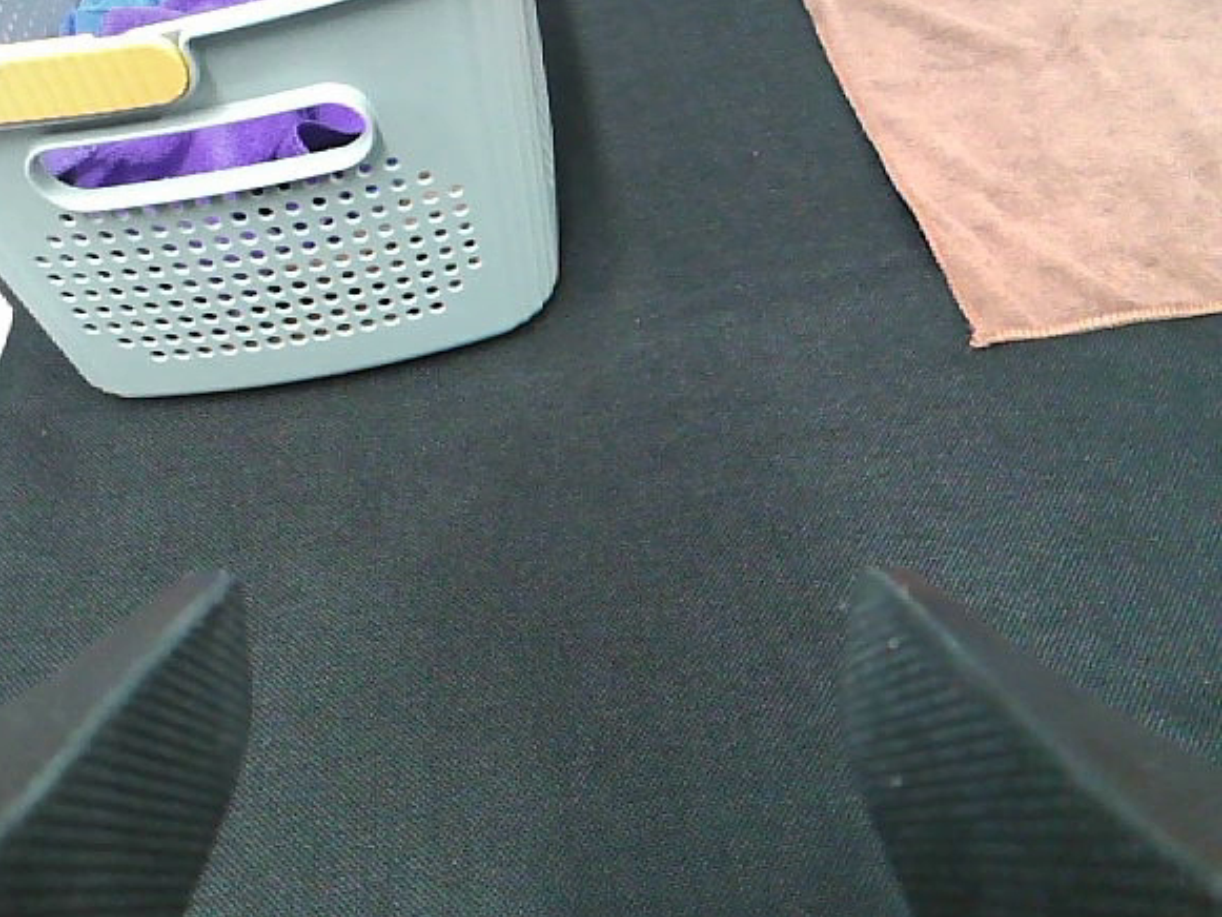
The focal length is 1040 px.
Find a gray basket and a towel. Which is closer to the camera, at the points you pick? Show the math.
Gray basket: at (402, 245), depth ≈ 41.3 cm
Towel: at (1027, 62), depth ≈ 55.6 cm
Comparison: 41.3 < 55.6
Closer to the camera: gray basket
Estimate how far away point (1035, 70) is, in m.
0.552
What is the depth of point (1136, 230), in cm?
47.2
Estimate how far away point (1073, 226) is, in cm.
47.8
